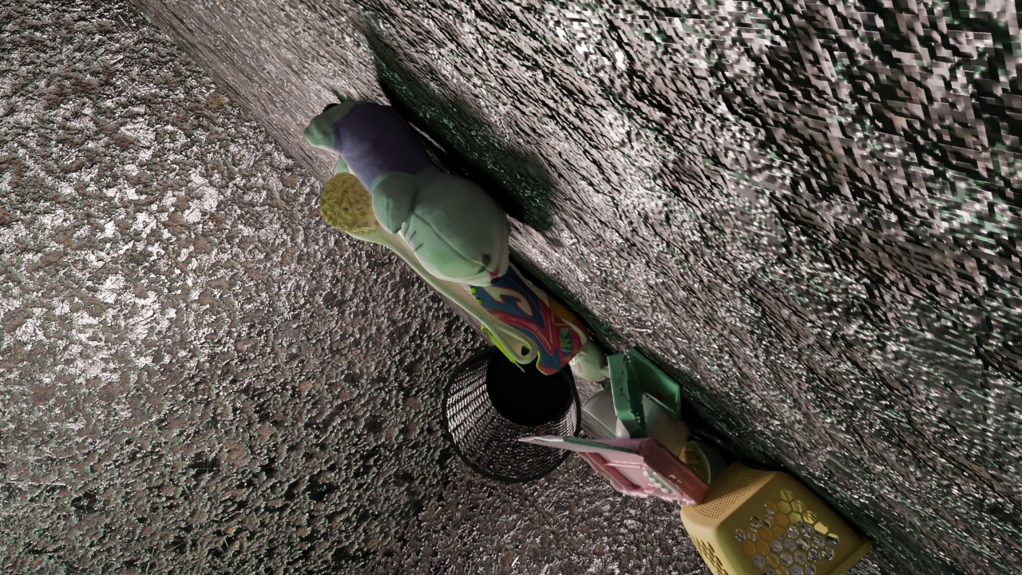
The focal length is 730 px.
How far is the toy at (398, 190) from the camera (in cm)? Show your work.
Endpoints: (327, 108), (501, 277)
Physical size ≈ 22.1 cm
Size in pixels = √((501 − 327)² + (277 − 108)²) = 243 px
Depth = focal length × physical size / size in pixels = 730 × 22.1 / 243 = 66.4 cm
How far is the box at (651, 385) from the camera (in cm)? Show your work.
Endpoints: (634, 348), (634, 437)
Physical size ≈ 10.2 cm
Size in pixels = 437 − 348 = 89 px
Depth = focal length × physical size / size in pixels = 730 × 10.2 / 89 = 83.7 cm
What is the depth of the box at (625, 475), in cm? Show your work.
Endpoints: (519, 440), (689, 469)
Physical size ≈ 21.0 cm
Size in pixels = √((689 − 519)² + (469 − 440)²) = 172 px
Depth = focal length × physical size / size in pixels = 730 × 21.0 / 172 = 89.1 cm
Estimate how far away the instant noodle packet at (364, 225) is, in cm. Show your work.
Endpoints: (335, 165), (418, 272)
Physical size ≈ 20.8 cm
Size in pixels = √((418 − 335)² + (272 − 165)²) = 135 px
Depth = focal length × physical size / size in pixels = 730 × 20.8 / 135 = 112.5 cm
